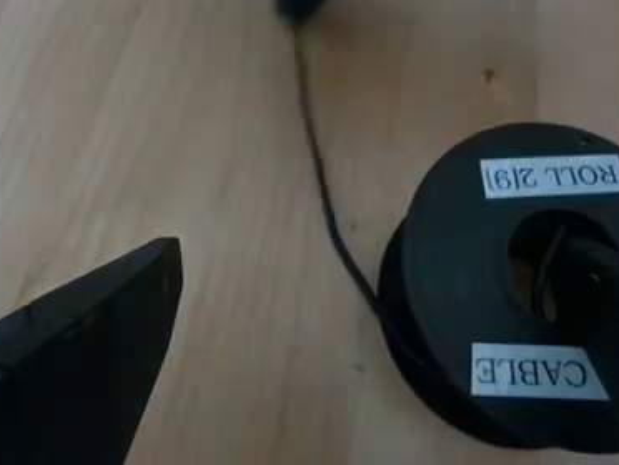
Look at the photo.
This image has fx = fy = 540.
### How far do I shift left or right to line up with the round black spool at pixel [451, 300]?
right: 14 millimetres

